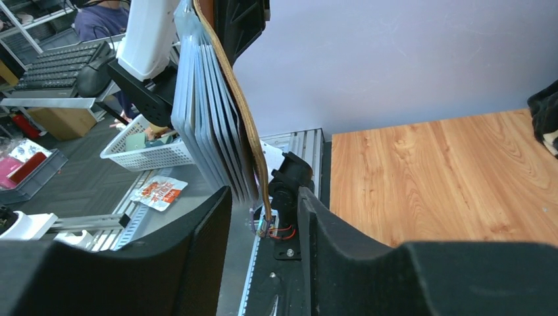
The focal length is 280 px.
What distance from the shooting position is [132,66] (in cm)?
42.5

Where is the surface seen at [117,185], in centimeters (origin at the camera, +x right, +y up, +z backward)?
(-140.4, -25.6, -248.7)

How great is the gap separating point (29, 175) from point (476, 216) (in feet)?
12.194

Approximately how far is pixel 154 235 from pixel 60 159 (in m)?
3.907

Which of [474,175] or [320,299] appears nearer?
[320,299]

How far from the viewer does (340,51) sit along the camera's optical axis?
66.4 cm

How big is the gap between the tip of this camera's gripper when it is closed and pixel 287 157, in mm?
365

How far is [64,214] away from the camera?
7.811 feet

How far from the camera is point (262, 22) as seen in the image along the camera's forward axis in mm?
243

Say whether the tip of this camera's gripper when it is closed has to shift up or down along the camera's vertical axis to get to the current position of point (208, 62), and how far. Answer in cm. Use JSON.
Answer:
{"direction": "up", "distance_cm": 6.2}

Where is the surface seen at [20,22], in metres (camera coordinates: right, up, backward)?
(-3.008, 1.576, -3.303)

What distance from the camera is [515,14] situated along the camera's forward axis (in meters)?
0.559

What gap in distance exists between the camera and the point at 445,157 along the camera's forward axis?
1.986ft

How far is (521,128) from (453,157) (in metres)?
0.163

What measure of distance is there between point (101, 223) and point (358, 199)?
65.8 centimetres

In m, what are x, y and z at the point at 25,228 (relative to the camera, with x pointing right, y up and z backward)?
(-0.672, -0.194, -0.753)

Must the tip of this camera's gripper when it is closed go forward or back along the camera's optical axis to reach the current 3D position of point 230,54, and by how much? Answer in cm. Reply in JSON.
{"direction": "forward", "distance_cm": 4.9}

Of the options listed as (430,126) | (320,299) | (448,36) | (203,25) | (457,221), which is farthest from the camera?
(430,126)

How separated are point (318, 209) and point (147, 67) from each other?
404 millimetres

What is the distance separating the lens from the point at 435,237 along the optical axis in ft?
1.567

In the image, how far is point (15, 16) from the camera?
3259mm

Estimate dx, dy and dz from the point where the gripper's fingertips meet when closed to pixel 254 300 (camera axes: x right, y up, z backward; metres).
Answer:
(-0.032, -0.228, -0.336)

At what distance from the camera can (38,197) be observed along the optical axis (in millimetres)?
2771

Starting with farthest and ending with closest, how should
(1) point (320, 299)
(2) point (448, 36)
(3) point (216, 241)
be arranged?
(2) point (448, 36)
(3) point (216, 241)
(1) point (320, 299)

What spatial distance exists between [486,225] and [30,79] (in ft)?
3.317

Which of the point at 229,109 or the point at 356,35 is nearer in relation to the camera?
the point at 229,109

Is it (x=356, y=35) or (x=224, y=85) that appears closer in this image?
(x=224, y=85)
